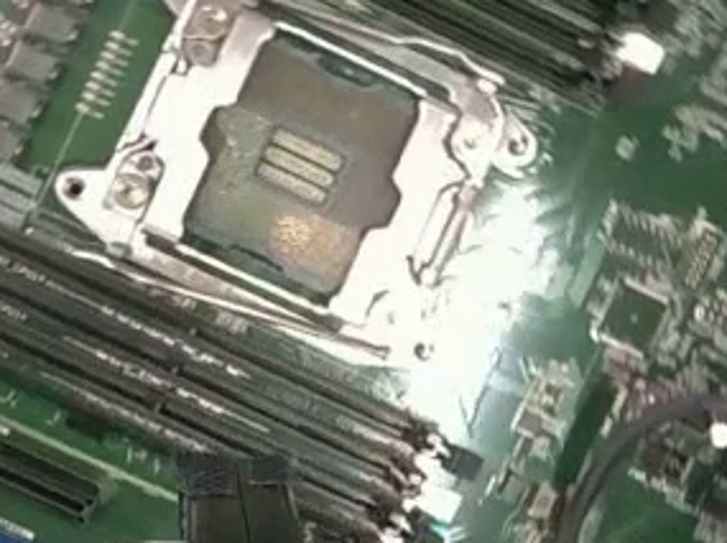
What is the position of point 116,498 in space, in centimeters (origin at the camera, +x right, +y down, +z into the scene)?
(-6.1, 5.6, 24.5)

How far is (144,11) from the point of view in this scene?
0.779 feet

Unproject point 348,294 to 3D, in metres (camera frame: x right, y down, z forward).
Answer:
(-0.004, 0.005, 0.249)

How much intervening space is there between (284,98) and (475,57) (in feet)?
0.161

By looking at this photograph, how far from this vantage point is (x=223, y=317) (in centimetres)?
24.6

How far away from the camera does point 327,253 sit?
0.248 m

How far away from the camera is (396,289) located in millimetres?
252

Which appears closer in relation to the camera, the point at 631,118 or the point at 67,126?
the point at 67,126

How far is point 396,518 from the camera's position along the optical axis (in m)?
0.256

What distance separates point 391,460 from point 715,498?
83mm

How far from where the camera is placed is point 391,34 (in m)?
0.244

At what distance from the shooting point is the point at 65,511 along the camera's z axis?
236 millimetres

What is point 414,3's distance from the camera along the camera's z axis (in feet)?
0.810

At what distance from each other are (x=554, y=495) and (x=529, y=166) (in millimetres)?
82

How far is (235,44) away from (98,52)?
0.034 metres

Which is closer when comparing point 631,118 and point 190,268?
point 190,268
